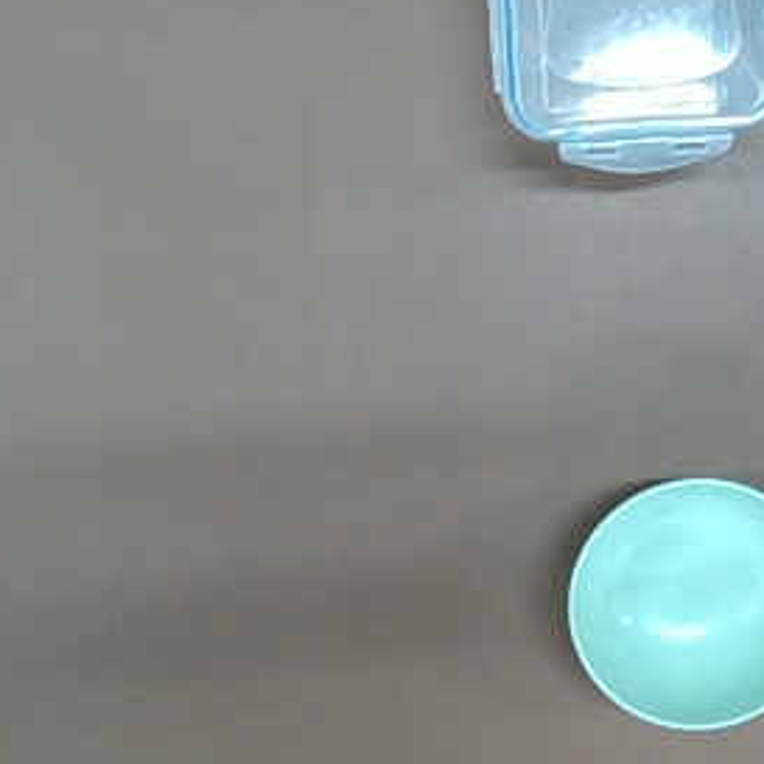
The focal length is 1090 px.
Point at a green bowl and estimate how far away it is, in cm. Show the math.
Location: (698, 586)
Endpoints: (698, 479), (698, 729)
Span in pixels = 729 - 479 = 250 px
Real span: about 13.3 cm
Distance from the camera = focal length * real span / span in pixels = 1090 * 13.3 / 250 = 58.0 cm
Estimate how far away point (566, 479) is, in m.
0.611
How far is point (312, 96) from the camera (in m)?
0.579
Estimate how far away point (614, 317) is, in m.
0.596
